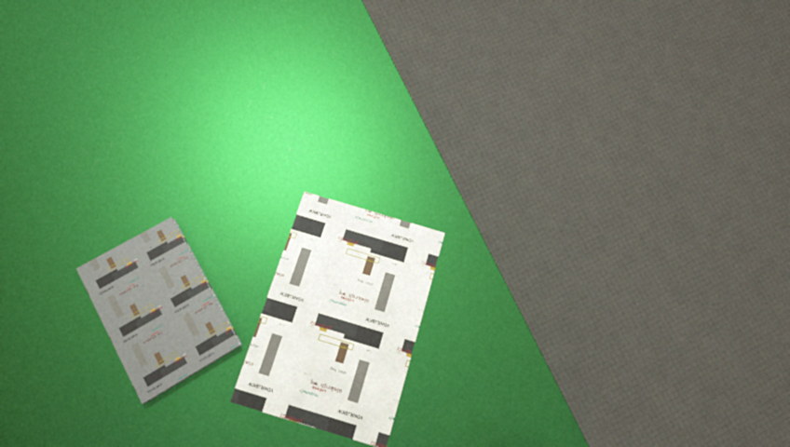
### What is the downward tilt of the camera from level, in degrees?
Roughly 77°

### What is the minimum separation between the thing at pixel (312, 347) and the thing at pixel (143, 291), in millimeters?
Roughly 10 mm

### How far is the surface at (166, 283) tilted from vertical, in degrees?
Roughly 90°

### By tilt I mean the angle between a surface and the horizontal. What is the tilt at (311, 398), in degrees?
Roughly 0°

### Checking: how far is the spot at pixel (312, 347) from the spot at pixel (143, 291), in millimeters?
Roughly 235 mm

